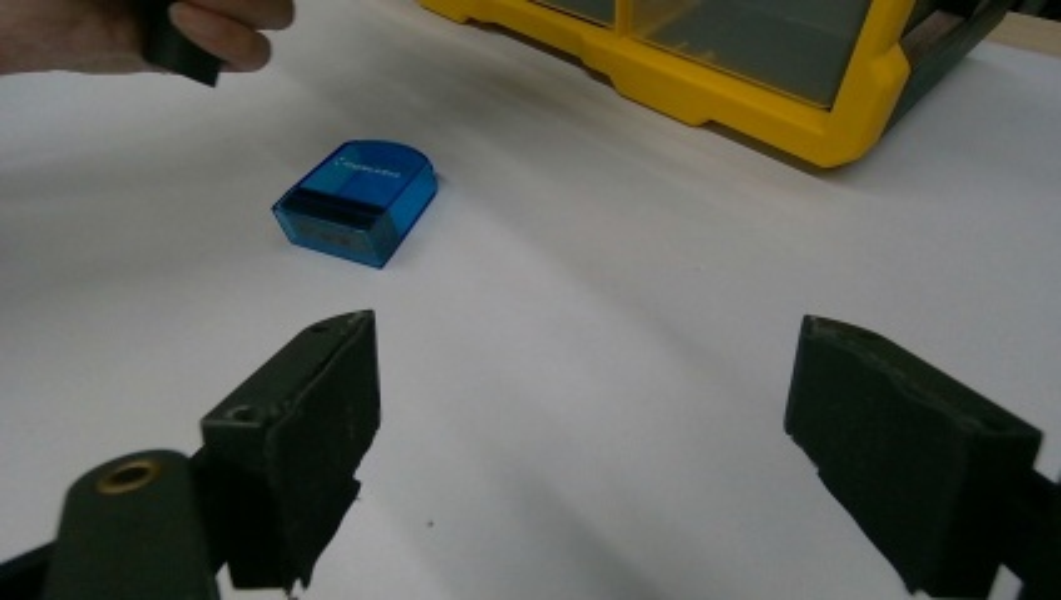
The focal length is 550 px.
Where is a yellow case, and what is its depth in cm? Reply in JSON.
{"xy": [827, 133], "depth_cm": 22.4}
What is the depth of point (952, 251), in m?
0.210
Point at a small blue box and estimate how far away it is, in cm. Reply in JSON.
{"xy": [349, 213], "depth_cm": 22.5}
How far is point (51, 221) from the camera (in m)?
0.276
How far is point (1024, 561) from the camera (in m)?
0.063
